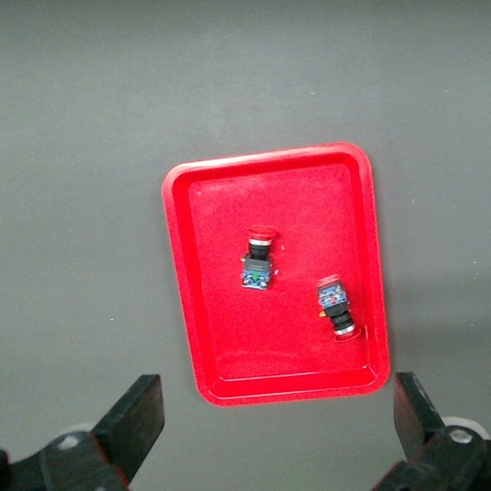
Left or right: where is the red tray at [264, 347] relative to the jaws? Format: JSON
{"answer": "left"}
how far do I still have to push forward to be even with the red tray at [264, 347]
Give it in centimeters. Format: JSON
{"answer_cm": 39}
